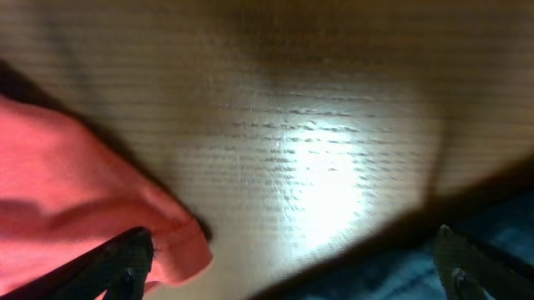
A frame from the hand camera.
In the tool frame, what is the left/right and up/down move toward the coral-red cloth garment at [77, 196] (inches)?
2.7in to the left and 0.5in up
What's the range from the camera to the coral-red cloth garment (inches)?
3.7in
Would the gripper have to move left or right to meet the navy fabric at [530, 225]?
right
